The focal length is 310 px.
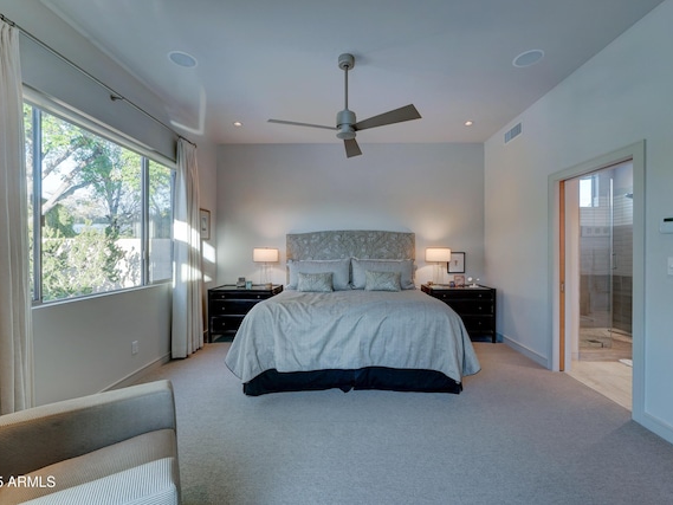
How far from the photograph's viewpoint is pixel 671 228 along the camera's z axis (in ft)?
6.76

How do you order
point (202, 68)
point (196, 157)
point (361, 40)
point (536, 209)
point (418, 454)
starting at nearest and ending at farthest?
point (418, 454) < point (361, 40) < point (202, 68) < point (536, 209) < point (196, 157)

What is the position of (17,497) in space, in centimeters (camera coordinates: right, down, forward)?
(-115, 89, 118)

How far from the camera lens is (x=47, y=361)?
7.77 feet

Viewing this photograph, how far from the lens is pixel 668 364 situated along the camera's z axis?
2.11 m

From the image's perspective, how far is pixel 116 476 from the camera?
1036 millimetres

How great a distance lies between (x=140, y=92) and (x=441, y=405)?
13.9 feet

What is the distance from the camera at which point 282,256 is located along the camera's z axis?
17.1ft

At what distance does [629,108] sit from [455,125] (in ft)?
6.83

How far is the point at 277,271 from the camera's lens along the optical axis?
519 cm

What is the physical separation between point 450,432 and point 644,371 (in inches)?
61.5

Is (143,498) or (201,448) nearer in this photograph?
(143,498)

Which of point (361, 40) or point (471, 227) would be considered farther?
point (471, 227)

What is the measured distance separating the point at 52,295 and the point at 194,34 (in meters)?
2.30

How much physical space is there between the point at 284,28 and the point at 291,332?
2.52 meters

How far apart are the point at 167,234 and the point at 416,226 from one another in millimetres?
3610

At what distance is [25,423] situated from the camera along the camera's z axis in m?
1.39

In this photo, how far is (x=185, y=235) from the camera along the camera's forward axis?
13.2 feet

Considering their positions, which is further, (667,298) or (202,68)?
(202,68)

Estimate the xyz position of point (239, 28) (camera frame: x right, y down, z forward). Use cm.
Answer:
(-73, -170, 241)

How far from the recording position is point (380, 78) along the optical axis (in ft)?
10.0

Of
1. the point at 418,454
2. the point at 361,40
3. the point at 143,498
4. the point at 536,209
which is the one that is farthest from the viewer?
the point at 536,209

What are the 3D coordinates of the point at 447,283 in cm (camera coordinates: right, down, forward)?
(182, 50, 500)
